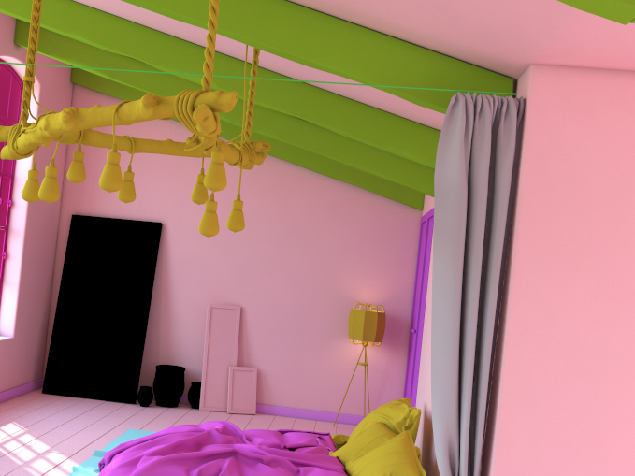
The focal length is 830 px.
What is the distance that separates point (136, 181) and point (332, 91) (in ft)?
14.8

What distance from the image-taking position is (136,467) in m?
5.86

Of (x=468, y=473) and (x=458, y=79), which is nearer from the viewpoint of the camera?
(x=468, y=473)

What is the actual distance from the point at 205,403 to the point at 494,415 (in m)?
6.22

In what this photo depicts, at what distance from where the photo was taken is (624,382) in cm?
402

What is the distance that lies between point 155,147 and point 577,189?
2234 mm

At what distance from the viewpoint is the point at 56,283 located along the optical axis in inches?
404

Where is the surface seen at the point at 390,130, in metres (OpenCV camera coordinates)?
(0.56, -0.83, 6.46)

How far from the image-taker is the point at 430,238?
8.80 meters

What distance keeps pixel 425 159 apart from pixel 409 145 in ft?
0.53

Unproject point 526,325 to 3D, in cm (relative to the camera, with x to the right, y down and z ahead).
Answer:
(100, 42, 405)

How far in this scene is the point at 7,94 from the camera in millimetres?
8940

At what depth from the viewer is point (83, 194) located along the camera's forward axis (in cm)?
1029

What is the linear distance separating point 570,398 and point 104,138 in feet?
9.09

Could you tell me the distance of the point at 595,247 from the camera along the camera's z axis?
13.3 ft

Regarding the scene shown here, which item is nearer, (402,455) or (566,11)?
(566,11)

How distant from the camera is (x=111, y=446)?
7.54 m

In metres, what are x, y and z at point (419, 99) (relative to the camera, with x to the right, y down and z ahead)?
(0.54, -0.73, 4.45)

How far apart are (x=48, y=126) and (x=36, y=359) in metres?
6.84

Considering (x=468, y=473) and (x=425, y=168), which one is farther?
(x=425, y=168)

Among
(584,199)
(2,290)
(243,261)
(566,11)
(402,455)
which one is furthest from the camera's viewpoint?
(243,261)

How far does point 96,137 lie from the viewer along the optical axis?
4.53 meters

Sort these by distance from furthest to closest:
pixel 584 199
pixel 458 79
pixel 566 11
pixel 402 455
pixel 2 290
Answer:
1. pixel 2 290
2. pixel 402 455
3. pixel 458 79
4. pixel 584 199
5. pixel 566 11
